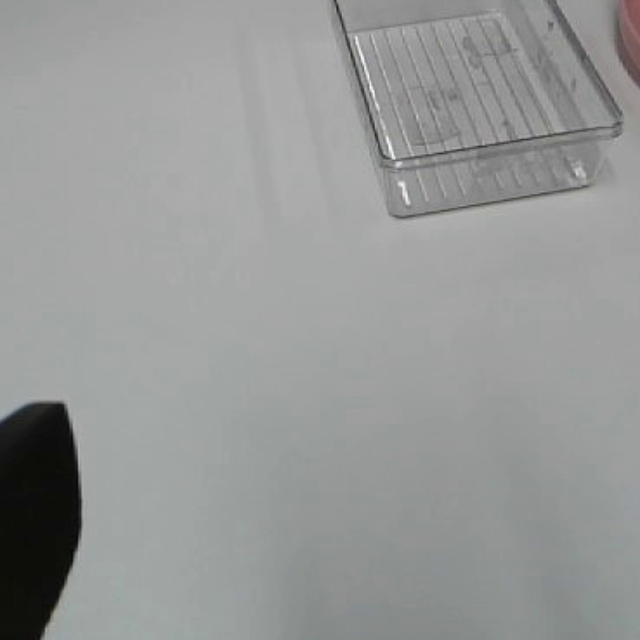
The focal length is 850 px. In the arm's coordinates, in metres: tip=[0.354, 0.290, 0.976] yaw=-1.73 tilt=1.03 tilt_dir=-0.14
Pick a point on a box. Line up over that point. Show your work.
Box: at (484, 101)
Spot straight below the gripper: below the picture
Error right in the picture: about 0.072 m
Error up in the picture: about 0.349 m
Picture right, in the arm's axes = (cos(yaw), sin(yaw)) = (cos(-1.73), sin(-1.73)) = (-0.159, -0.987)
Picture up, in the arm's axes = (-sin(yaw), cos(yaw)) = (0.987, -0.159)
Move = error right * picture right + error up * picture up = 0.072 * (-0.159, -0.987) + 0.349 * (0.987, -0.159) = (0.333, -0.127) m
New position = tip + move = (0.354, 0.290) + (0.333, -0.127) = (0.687, 0.163) m
Length of the move = sqrt(0.333^2 + (-0.127)^2) = 0.356 m
Lined up already (within 0.02 m)? 0.356 >= 0.02, so no
